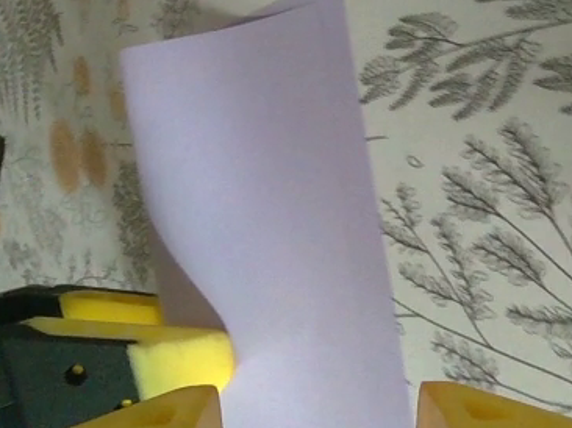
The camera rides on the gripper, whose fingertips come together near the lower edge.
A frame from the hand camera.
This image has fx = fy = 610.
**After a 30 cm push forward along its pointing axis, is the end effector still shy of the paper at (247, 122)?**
nope

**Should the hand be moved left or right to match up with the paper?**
The paper? left.

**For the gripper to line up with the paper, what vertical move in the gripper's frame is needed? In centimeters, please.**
I'd say 0.5 cm up.

